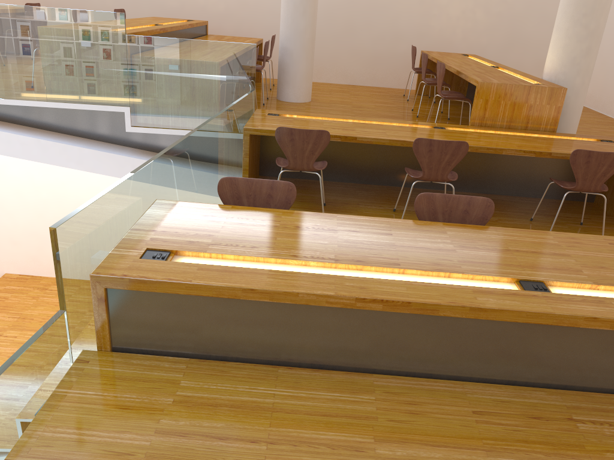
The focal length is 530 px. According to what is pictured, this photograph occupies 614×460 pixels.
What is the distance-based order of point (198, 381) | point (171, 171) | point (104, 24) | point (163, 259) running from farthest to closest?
point (104, 24), point (171, 171), point (163, 259), point (198, 381)

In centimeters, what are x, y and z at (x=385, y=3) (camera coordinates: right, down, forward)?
(113, -327, 769)

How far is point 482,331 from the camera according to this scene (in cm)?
186

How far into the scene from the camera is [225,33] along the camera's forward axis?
7.94m

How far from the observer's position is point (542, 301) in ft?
6.13

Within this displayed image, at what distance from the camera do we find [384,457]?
158cm

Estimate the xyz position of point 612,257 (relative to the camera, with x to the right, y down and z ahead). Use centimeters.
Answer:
(130, 12, 227)

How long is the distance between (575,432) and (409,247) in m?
0.88

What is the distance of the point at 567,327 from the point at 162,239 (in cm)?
153

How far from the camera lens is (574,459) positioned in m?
1.62

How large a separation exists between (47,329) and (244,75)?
3.29 meters

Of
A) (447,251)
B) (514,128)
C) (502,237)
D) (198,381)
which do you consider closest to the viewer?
(198,381)

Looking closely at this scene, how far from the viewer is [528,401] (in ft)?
6.07

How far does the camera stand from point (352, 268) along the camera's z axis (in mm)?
2034

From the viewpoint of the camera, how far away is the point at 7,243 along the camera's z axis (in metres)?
9.49

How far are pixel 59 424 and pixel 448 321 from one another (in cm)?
129

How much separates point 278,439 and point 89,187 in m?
8.34

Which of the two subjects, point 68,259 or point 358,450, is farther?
point 68,259

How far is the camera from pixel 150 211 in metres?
2.37

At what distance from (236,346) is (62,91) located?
3.64m

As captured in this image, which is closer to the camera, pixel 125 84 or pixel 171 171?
pixel 171 171

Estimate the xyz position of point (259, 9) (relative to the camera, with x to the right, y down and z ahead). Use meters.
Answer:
(-0.70, -3.23, 7.79)
